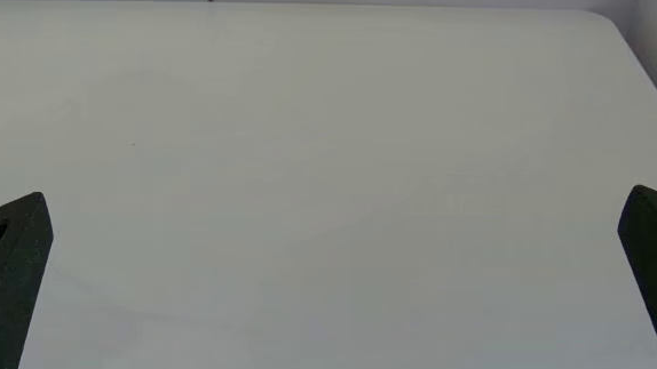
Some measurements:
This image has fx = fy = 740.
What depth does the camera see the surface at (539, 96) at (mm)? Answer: Somewhere near 657 mm.
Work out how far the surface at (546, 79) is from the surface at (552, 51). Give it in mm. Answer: Just about 58 mm.
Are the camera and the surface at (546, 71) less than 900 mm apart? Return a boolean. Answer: True
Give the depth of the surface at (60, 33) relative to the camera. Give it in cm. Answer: About 71.1 cm from the camera.
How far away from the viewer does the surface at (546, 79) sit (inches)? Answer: Roughly 26.8 in.
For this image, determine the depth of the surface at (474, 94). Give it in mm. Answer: Maybe 652 mm.
